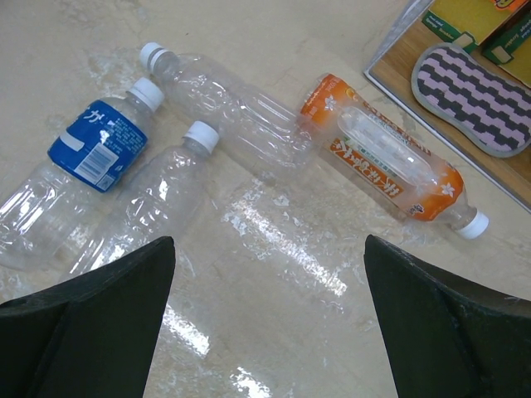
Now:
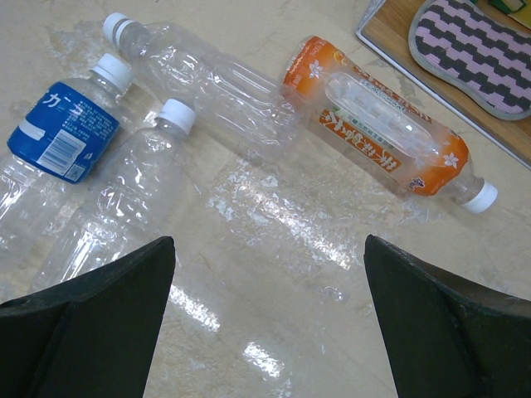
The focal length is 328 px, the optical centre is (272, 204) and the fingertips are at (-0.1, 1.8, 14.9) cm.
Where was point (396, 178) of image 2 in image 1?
[397, 204]
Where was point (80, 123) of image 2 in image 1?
[115, 137]
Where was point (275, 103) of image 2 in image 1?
[293, 130]
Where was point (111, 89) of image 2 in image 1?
[143, 108]
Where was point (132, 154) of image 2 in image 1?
[161, 168]
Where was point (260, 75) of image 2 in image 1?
[281, 104]
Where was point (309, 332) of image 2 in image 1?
[312, 344]
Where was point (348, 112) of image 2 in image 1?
[358, 142]
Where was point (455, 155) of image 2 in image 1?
[452, 185]
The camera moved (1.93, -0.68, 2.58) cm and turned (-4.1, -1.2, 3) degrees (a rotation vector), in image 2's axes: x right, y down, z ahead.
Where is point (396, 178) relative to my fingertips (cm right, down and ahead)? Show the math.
Same point in image 1: (397, 204)
Lens distortion: small
Corrected for the turn = (397, 204) rotated by (4.1, 1.2, -3) degrees = (405, 174)
Disparity in x = 405 - 396 = 9 px, too small to triangulate
Depth by eye ≈ 30.4 cm
Right of the camera = (x - centre x) × depth / focal length = (396 - 272) × 30.4 / 328 = 11.5 cm
Down from the camera = (y - centre y) × depth / focal length = (178 - 204) × 30.4 / 328 = -2.4 cm
Offset = (right, down, depth) - fingertips = (11.5, -2.4, 30.4) - (-0.1, 1.8, 14.9) = (11.6, -4.2, 15.5) cm
Is that point where the fingertips would close? no
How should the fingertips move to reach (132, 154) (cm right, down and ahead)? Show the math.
Same point in image 1: (161, 168)
Lens distortion: small
Corrected for the turn = (161, 168) rotated by (4.1, 1.2, -3) degrees = (165, 150)
Disparity in x = 165 - 132 = 33 px
Pixels from centre = 165 - 272 = -107 px
Depth = (focal length × move right - pixels from centre × move ahead) / disparity = (328 × 1.93 - (-107) × 2.58) / 33 = (633.04 - (-276.06)) / 33 = 909.1 / 33 = 27.5 cm
Right of the camera = (x - centre x) × depth / focal length = (132 - 272) × 27.5 / 328 = -11.7 cm
Down from the camera = (y - centre y) × depth / focal length = (154 - 204) × 27.5 / 328 = -4.2 cm
Offset = (right, down, depth) - fingertips = (-11.7, -4.2, 27.5) - (-0.1, 1.8, 14.9) = (-11.6, -6.0, 12.6) cm
Is that point where the fingertips would close? no
